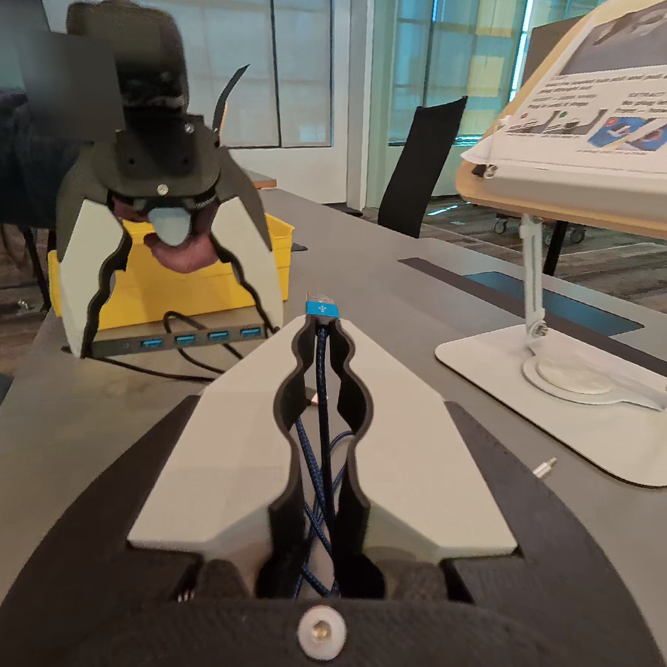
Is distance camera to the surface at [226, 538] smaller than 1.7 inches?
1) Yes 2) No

2

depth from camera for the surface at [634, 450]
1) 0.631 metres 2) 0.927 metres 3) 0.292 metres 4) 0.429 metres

3

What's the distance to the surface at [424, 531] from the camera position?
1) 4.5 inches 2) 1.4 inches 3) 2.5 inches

3

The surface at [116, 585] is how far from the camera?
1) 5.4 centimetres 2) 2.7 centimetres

1

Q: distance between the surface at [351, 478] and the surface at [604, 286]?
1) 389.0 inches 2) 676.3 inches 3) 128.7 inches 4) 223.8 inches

3

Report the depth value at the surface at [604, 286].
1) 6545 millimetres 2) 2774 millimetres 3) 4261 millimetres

2

